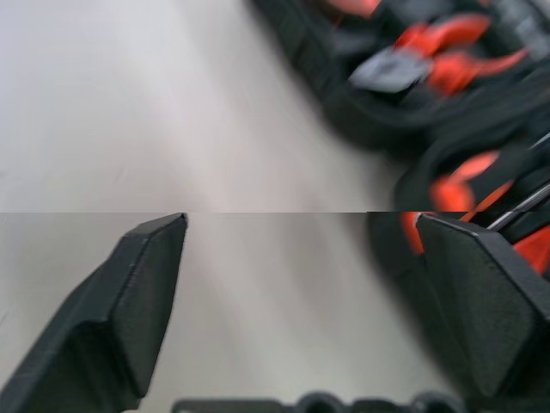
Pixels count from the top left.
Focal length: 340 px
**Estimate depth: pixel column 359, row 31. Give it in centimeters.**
17.8

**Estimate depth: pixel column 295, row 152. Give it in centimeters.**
16.8

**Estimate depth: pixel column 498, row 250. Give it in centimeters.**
7.1

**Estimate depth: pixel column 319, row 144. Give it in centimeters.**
17.7

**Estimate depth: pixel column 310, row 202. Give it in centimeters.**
15.8

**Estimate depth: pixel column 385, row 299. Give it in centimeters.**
14.8

